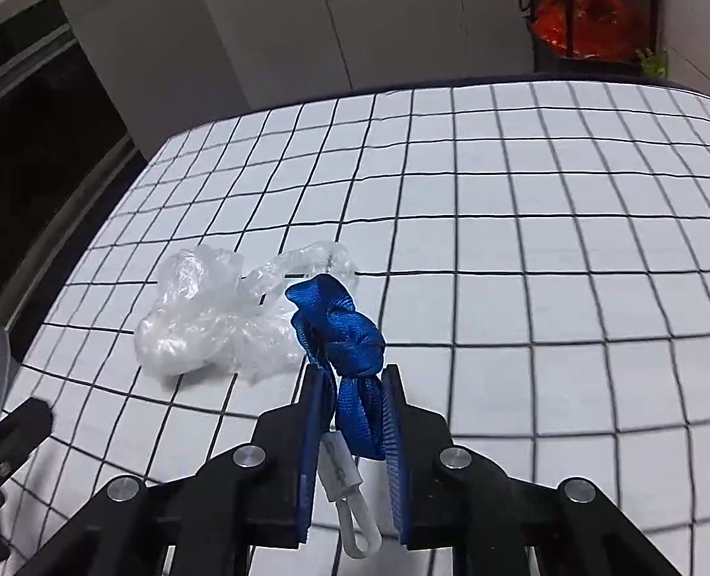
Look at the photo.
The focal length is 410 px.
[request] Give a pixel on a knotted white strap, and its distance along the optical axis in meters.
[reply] not in the image
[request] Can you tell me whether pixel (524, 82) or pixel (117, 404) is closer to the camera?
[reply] pixel (117, 404)
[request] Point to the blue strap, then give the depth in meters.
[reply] (348, 358), 0.123 metres
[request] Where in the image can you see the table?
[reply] (611, 299)
